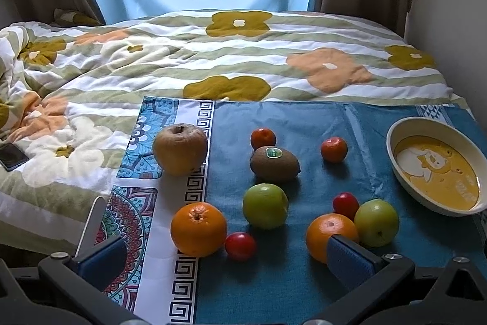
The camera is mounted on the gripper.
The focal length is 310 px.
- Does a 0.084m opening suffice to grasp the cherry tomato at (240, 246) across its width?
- Yep
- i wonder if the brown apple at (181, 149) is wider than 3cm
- Yep
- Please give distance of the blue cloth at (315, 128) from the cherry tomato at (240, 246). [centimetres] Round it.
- 25cm
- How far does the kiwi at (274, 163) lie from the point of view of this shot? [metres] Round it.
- 0.39m
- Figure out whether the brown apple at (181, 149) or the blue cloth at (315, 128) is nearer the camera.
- The brown apple
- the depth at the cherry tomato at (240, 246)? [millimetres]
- 325mm
